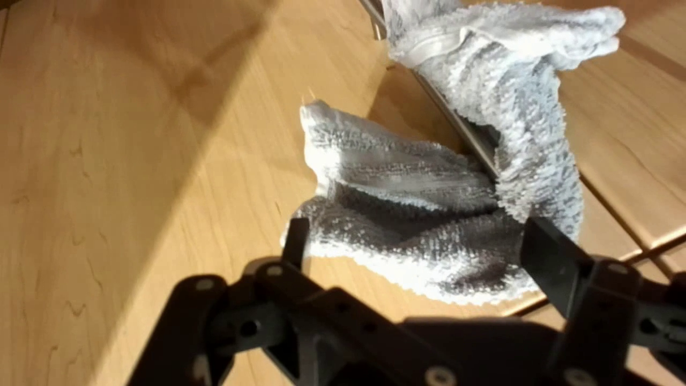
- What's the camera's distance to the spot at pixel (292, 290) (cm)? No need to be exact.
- approximately 11 cm
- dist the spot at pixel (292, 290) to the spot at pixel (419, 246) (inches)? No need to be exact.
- approximately 3 in
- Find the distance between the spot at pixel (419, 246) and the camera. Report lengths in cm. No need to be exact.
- approximately 18 cm
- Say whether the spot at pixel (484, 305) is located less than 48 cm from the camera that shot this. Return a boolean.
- true
